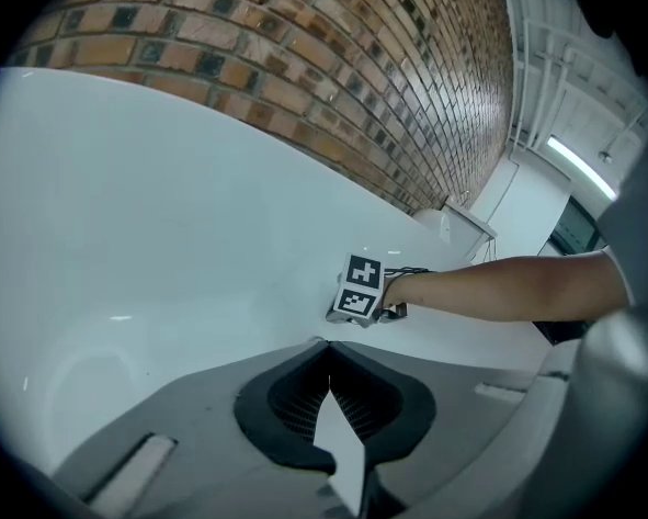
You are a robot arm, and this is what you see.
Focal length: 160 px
Depth reading at the surface at column 220, row 182? (Unit: inches) Round it. Leave out the unit.
10
what depth is the surface at column 402, row 151 at
(Unit: inches) Round it. Leave out the unit.
21
Tell me how far it is between the surface at column 352, row 201 and the surface at column 204, row 316. (Unit: inches) Round it. Leave out the unit.
19
Could you check which is nearer to the camera, the surface at column 204, row 316 or the surface at column 222, row 139?
surface at column 222, row 139
